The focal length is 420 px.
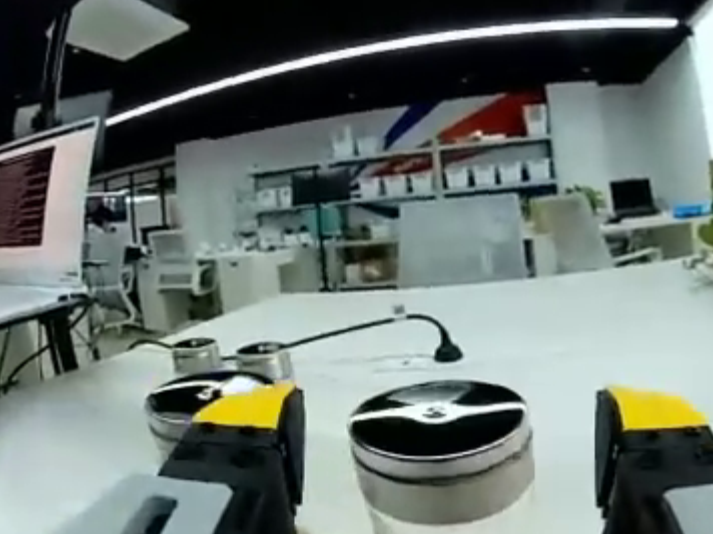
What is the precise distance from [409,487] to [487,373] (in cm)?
38.6

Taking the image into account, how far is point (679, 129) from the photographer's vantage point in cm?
335.9

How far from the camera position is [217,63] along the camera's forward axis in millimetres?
3793

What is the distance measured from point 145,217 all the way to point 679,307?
6.09 m

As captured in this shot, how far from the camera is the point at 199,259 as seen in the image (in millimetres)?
3564

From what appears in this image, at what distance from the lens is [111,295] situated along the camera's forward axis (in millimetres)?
2389

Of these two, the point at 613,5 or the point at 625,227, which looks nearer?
the point at 625,227

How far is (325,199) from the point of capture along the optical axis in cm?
396.4

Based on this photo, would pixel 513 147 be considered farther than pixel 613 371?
Yes

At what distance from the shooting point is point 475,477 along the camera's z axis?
0.10 metres

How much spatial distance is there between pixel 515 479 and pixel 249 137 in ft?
18.98

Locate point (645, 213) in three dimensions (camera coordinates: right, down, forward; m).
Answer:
(2.200, -0.362, 2.675)

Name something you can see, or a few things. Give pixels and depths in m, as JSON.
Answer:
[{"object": "seasoning bottle", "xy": [441, 525], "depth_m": 0.101}, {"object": "cap", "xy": [439, 429], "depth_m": 0.110}]

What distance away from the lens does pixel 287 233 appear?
5.26 meters

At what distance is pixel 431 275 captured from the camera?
1.49m

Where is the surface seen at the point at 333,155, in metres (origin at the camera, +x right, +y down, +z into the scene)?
(-0.318, -1.406, 5.253)

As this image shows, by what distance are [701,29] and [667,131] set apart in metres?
1.47
